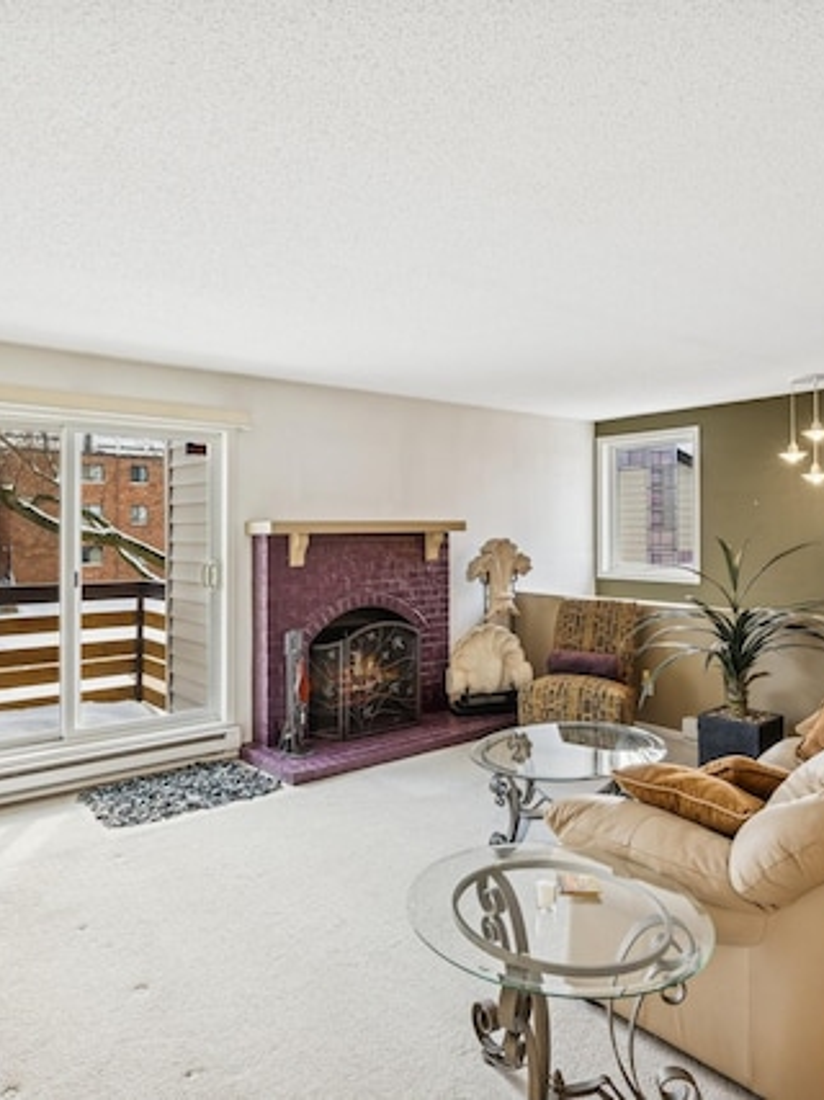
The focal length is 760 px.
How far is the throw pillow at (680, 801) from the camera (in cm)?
196.4
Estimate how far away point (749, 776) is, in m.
2.184
